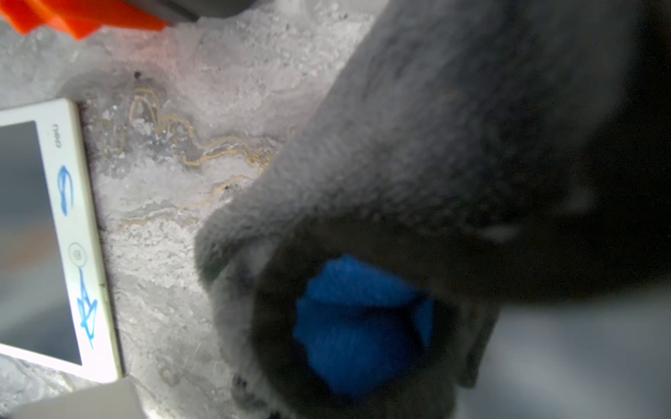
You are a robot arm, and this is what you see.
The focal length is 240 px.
Input: Check whether the distance from the camera to the surface at (279, 398) exceeds 100 millimeters.
[A] No
[B] Yes
Output: A
Input: Check whether the distance from the camera to the surface at (541, 392) exceeds 60 millimeters.
[A] Yes
[B] No
Output: A
Input: Check whether the distance from the camera to the surface at (135, 341) exceeds 300 millimeters.
[A] No
[B] Yes
Output: A
Input: Check whether the distance from the camera to the surface at (316, 383) exceeds 50 millimeters.
[A] Yes
[B] No
Output: A
Input: Check whether the distance from the camera to the surface at (84, 312) exceeds 300 millimeters.
[A] No
[B] Yes
Output: A
Input: Check whether the distance from the camera to the surface at (283, 378) exceeds 200 millimeters.
[A] Yes
[B] No
Output: B
Input: What's the length of the vector from the surface at (279, 398) to the surface at (135, 341)?
[A] 50 millimeters
[B] 111 millimeters
Output: B
